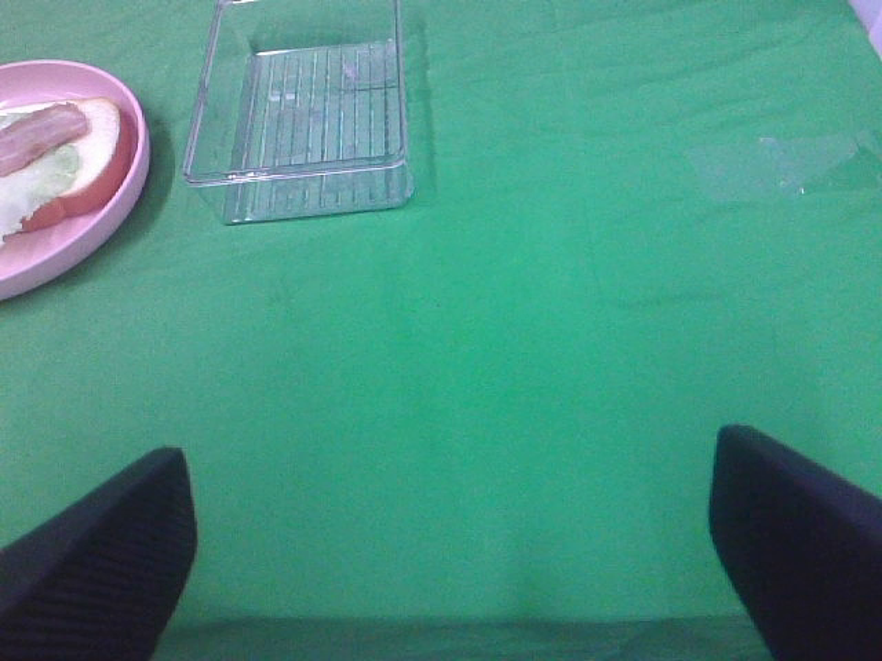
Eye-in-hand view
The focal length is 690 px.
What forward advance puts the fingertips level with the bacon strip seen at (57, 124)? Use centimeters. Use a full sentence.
The gripper's remaining advance to be level with the bacon strip seen at (57, 124) is 36.8 centimeters.

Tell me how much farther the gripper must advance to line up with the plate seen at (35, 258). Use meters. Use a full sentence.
Looking down the gripper's axis, the fingertips are behind the plate seen at (35, 258) by 0.310 meters.

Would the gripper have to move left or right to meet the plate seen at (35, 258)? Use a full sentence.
In the photo, the plate seen at (35, 258) is found to the left of the gripper.

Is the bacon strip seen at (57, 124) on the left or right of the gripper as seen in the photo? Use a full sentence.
From the hand's current position, the bacon strip seen at (57, 124) is to the left.

